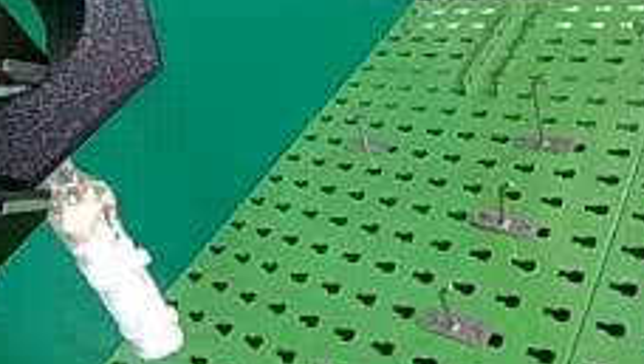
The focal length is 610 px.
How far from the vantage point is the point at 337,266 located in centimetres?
77.2

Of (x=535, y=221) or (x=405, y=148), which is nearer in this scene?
(x=535, y=221)

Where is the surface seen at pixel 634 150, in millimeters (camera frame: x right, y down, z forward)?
(379, -39, 756)

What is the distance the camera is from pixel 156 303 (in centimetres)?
43.5

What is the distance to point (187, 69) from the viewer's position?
32.06 inches

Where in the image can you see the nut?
[117, 4]

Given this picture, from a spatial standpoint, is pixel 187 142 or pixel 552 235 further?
pixel 187 142

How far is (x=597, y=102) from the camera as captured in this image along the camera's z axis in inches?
33.39

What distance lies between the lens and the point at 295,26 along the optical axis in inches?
38.13

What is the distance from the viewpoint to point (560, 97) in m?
0.88

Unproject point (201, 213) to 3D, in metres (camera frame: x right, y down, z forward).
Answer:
(-0.172, 0.043, 0.867)

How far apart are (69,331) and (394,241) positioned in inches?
16.06

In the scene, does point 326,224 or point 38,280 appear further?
point 326,224

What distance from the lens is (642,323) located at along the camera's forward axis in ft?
1.96

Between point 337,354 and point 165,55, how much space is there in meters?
0.43

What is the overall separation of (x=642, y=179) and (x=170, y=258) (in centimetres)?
59.8

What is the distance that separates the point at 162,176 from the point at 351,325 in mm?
316

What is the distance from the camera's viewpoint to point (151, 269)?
0.81 meters
